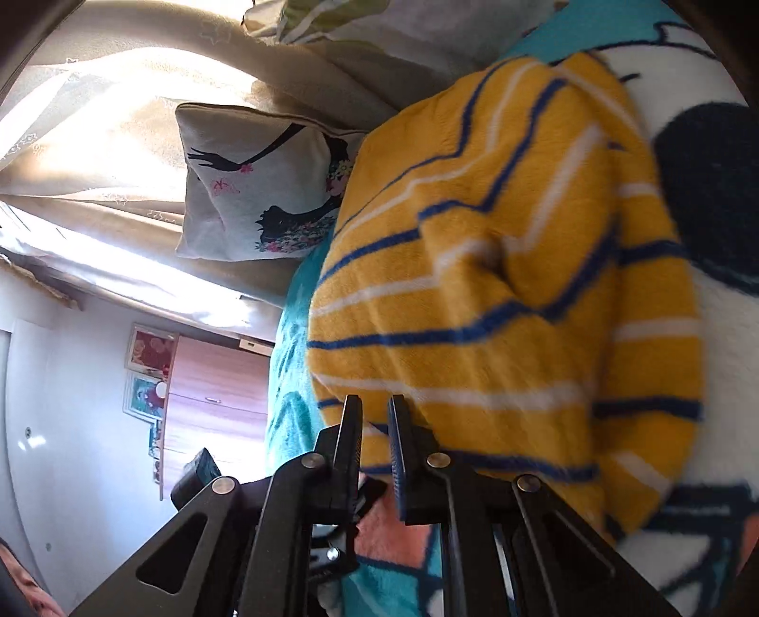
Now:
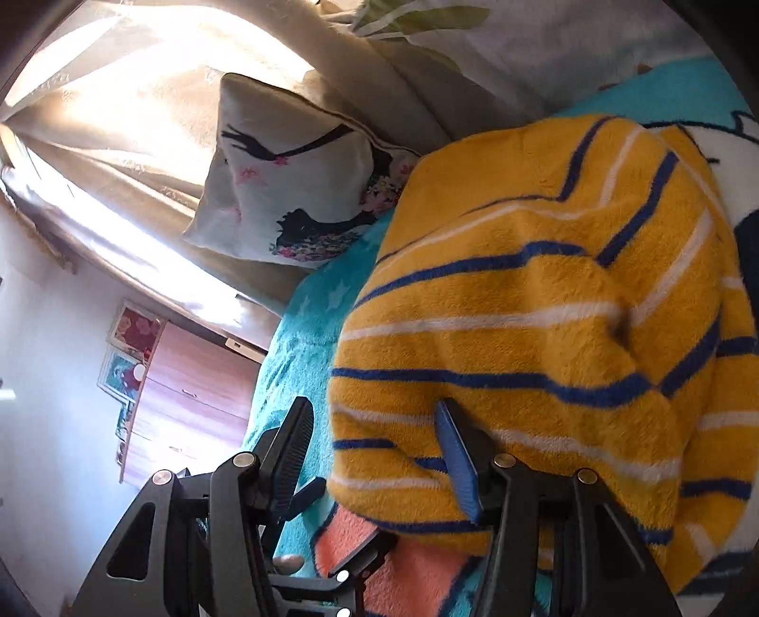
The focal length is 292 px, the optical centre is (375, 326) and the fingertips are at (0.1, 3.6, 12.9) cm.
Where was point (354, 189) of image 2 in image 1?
[318, 178]
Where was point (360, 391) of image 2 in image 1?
[326, 359]
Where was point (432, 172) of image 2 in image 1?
[372, 150]
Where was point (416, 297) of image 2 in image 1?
[354, 273]
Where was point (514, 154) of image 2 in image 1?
[428, 120]
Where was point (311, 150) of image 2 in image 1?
[271, 153]
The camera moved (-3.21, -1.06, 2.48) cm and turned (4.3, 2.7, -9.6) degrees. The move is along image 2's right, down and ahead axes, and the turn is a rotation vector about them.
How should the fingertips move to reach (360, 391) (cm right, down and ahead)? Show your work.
Match in image 1: (326, 359)
Lens distortion: small
Corrected for the turn = (326, 359) rotated by (-4.3, -2.7, 9.6) degrees = (304, 372)
Disparity in x = 304 − 360 = -56 px
Pixels from centre = 304 − 375 = -71 px
Depth = (focal length × move right − pixels from centre × move ahead) ÷ disparity = (292 × (-3.21) − (-71) × 2.48) ÷ (-56) = (-937.32 − (-176.08)) ÷ (-56) = -761.24 ÷ (-56) = 13.6 cm
Right of the camera = (x − centre x) × depth ÷ focal length = (360 − 375) × 13.6 ÷ 292 = -0.7 cm
Down from the camera = (y − centre y) × depth ÷ focal length = (391 − 326) × 13.6 ÷ 292 = 3.0 cm
From the fingertips = (right, down, depth) − fingertips = (-0.7, 3.0, 13.6) − (0.1, 3.6, 12.9) = (-0.8, -0.6, 0.7) cm
If I closed now, would that point be between the fingertips? maybe
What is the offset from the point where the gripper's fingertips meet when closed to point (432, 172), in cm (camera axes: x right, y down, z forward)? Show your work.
Match in image 1: (372, 150)
Lens distortion: noticeable, but triangulation still works here
Corrected for the turn = (372, 150) rotated by (-4.3, -2.7, 9.6) degrees = (385, 179)
Disparity in x = 385 − 432 = -47 px
Pixels from centre = 385 − 375 = 10 px
Depth = (focal length × move right − pixels from centre × move ahead) ÷ disparity = (292 × (-3.21) − 10 × 2.48) ÷ (-47) = (-937.32 − 24.8) ÷ (-47) = -962.12 ÷ (-47) = 20.5 cm
Right of the camera ≈ 4.5 cm
Down from the camera ≈ -12.1 cm
From the fingertips = (right, down, depth) − fingertips = (4.5, -12.1, 20.5) − (0.1, 3.6, 12.9) = (4.4, -15.7, 7.6) cm
If I closed now, would that point be between the fingertips? no
